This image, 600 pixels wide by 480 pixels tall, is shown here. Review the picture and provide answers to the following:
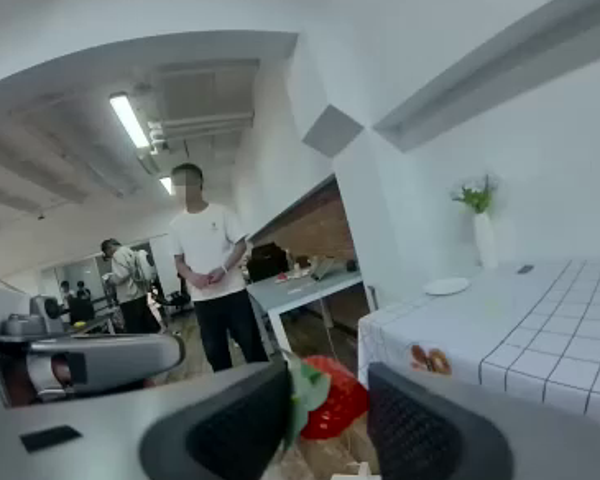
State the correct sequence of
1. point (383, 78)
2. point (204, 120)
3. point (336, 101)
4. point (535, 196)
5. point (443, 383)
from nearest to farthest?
point (443, 383), point (535, 196), point (383, 78), point (336, 101), point (204, 120)

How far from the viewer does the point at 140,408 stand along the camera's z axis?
56 millimetres

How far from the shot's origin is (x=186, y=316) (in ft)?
17.720

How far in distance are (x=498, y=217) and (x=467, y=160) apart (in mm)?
266

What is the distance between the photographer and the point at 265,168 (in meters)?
3.203

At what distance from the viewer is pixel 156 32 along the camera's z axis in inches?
37.23

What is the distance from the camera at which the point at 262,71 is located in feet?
8.452

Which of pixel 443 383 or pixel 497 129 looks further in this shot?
pixel 497 129

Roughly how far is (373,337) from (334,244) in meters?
1.597

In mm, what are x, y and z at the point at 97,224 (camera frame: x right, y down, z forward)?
(-5124, -384, 5476)

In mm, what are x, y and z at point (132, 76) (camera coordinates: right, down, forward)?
(-1840, -1730, 2161)

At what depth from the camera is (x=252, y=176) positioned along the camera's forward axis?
13.029ft

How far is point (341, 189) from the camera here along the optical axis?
1492mm

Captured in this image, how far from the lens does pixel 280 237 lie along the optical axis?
3.773 metres

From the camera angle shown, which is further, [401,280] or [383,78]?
[401,280]

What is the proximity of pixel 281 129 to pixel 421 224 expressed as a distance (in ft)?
5.971

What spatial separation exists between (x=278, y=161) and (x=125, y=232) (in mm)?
5144

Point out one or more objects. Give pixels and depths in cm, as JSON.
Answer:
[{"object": "strawberry", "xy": [332, 403], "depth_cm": 9.7}]
